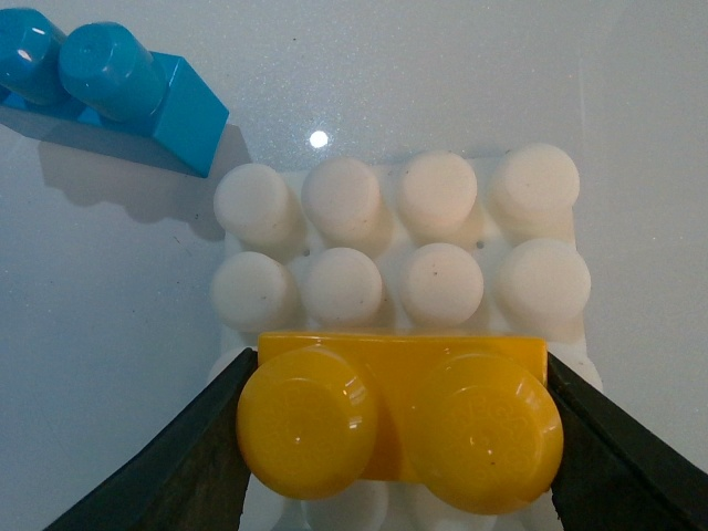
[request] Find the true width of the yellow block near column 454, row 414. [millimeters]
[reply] 28 mm
